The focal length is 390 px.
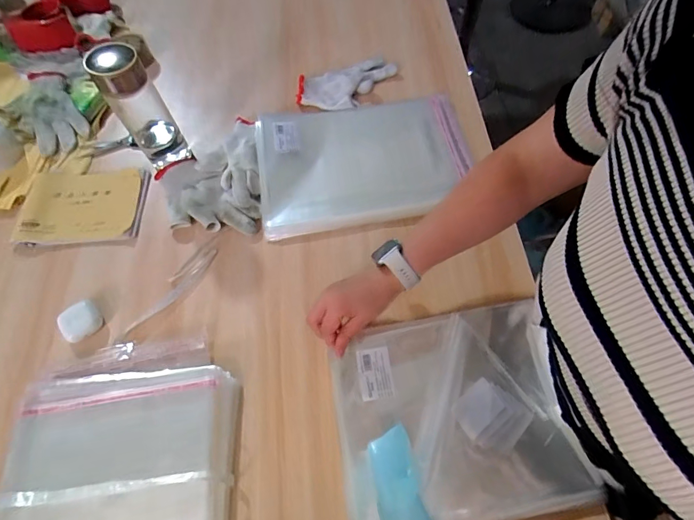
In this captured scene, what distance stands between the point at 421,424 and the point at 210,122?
602mm

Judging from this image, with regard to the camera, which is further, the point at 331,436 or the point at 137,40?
the point at 137,40

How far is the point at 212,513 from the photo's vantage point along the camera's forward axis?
16.36 inches

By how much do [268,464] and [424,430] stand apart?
18.2 cm

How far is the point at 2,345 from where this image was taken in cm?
54.5

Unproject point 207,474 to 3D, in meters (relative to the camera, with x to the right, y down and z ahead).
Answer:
(-0.147, 0.226, 0.414)

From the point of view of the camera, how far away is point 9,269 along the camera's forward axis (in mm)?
577

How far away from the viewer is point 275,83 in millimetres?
789

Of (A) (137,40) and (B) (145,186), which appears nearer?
(B) (145,186)

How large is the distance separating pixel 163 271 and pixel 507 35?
188.6 centimetres

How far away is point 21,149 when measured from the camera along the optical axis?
67.3cm

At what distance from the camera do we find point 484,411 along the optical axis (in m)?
0.45

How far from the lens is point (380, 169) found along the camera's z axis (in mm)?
632

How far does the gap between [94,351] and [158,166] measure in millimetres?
296

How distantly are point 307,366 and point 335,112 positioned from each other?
1.404 feet

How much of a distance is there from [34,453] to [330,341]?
35.2cm

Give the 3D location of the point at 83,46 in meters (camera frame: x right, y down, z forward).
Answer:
(-0.509, -0.413, 0.761)

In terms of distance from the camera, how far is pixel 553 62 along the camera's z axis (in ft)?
6.26

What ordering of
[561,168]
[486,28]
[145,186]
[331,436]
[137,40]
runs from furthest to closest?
1. [486,28]
2. [137,40]
3. [145,186]
4. [331,436]
5. [561,168]

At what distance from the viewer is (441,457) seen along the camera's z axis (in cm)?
43.2

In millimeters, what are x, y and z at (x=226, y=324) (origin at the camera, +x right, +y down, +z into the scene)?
(-159, 85, 521)

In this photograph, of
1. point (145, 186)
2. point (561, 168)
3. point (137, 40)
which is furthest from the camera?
point (137, 40)

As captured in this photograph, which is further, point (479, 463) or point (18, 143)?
point (18, 143)
